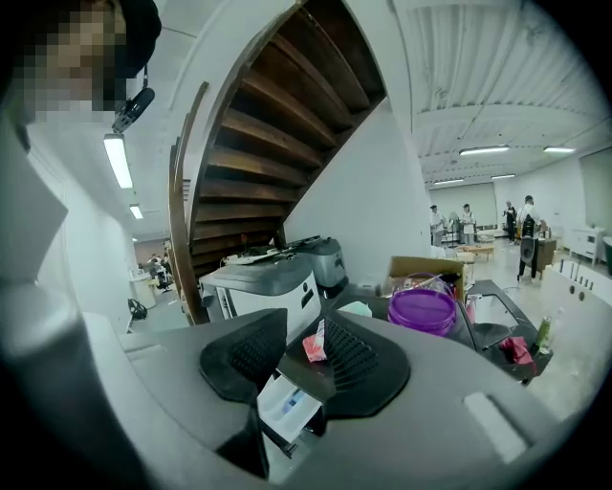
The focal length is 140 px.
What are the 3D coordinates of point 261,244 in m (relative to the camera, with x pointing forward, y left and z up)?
(2.103, 0.675, -0.063)

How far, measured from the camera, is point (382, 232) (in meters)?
1.357

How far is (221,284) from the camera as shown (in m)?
0.660

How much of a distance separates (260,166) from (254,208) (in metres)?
0.559

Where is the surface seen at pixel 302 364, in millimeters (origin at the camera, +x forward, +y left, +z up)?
(347, 12, -363)

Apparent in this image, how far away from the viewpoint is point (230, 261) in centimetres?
91.7

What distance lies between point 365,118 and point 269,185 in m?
1.263

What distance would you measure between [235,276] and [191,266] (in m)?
0.978

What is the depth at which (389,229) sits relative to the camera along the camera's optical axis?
131.9cm

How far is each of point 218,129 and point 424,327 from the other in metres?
1.185

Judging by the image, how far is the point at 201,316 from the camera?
48.61 inches

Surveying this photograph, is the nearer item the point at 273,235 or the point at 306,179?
the point at 306,179

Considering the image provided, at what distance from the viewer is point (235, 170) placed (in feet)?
3.270

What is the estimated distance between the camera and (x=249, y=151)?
3.328 ft

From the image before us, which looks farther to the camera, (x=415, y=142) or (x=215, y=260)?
(x=415, y=142)

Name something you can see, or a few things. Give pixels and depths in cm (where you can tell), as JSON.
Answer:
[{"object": "drawer", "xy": [284, 406]}, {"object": "staircase", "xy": [277, 144], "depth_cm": 98.5}]

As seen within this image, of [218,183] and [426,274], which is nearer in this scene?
[426,274]

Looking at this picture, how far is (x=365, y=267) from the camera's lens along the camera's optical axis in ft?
4.928
